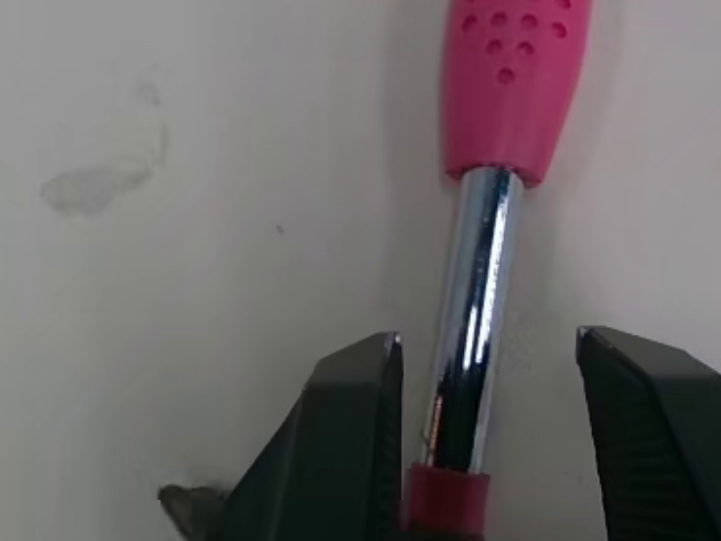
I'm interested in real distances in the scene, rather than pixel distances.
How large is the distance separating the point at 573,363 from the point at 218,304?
0.055 meters

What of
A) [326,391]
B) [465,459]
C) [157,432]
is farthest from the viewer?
[157,432]

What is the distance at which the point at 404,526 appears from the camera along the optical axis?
3.66 inches

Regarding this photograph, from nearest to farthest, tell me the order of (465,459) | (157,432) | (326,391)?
1. (326,391)
2. (465,459)
3. (157,432)

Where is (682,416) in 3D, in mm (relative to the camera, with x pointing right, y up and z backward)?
(29, -13, -68)

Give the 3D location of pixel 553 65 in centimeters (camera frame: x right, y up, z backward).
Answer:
(2.8, 3.0, -11.3)

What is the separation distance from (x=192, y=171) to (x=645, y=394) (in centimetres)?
8.5

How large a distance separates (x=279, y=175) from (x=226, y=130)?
1.3 centimetres

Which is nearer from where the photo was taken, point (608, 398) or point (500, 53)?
point (608, 398)

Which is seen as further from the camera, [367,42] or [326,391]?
[367,42]

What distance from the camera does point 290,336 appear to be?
12.0 centimetres

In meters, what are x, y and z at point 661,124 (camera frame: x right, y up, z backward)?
(0.048, 0.023, -0.120)

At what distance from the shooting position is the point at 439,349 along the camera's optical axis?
0.103m

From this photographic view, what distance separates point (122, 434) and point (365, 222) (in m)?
0.049

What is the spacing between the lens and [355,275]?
0.396ft

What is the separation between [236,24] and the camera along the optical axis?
5.39 inches

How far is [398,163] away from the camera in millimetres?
125

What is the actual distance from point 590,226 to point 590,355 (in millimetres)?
32

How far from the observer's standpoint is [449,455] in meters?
0.096

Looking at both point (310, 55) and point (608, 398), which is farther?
point (310, 55)

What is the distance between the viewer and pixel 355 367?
82 mm

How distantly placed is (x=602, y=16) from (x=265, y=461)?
0.313 ft

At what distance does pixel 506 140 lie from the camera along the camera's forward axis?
0.363 feet
